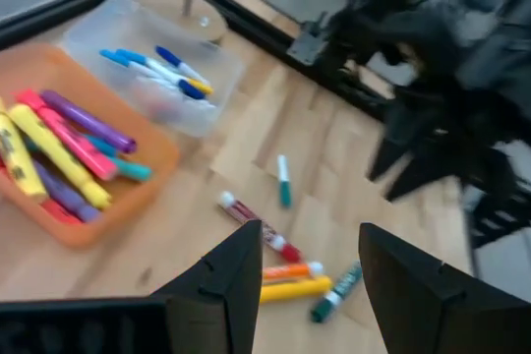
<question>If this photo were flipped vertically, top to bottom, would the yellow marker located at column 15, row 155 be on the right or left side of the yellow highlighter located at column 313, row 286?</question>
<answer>Left.</answer>
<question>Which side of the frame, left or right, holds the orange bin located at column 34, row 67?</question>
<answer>Left.</answer>
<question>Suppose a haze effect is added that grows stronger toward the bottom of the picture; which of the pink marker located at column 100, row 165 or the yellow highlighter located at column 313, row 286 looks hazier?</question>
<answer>The yellow highlighter.</answer>
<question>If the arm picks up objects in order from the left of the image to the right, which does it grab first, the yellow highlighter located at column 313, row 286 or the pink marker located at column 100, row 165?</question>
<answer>The pink marker.</answer>
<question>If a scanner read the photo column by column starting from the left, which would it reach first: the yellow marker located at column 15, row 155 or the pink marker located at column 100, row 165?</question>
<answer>The yellow marker.</answer>
